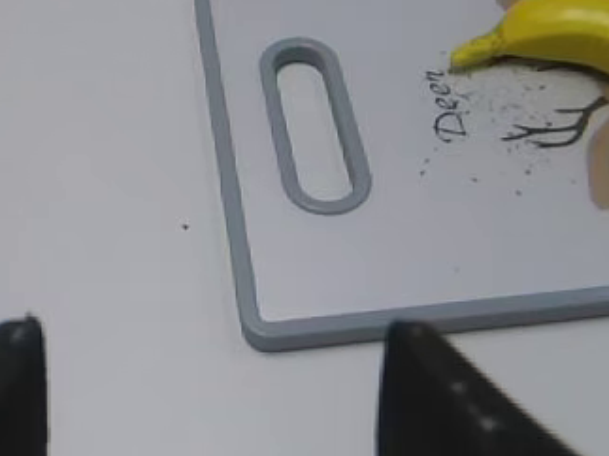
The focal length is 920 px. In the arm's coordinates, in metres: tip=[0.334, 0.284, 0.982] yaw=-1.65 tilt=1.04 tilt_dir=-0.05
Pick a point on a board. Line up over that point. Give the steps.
Board: at (515, 191)
Where the gripper would land: below the image
Offset right in the image: about 0.128 m
Offset up in the image: about 0.192 m
Image right, in the arm's axes = (cos(yaw), sin(yaw)) = (cos(-1.65), sin(-1.65)) = (-0.079, -0.997)
Image up, in the arm's axes = (-sin(yaw), cos(yaw)) = (0.997, -0.079)
Move = offset right * image right + offset up * image up = 0.128 * (-0.079, -0.997) + 0.192 * (0.997, -0.079) = (0.181, -0.143) m
New position = tip + move = (0.334, 0.284) + (0.181, -0.143) = (0.515, 0.141) m
Length of the move = sqrt(0.181^2 + (-0.143)^2) = 0.231 m
Lined up before moving (within 0.02 m)? 0.231 >= 0.02, so no
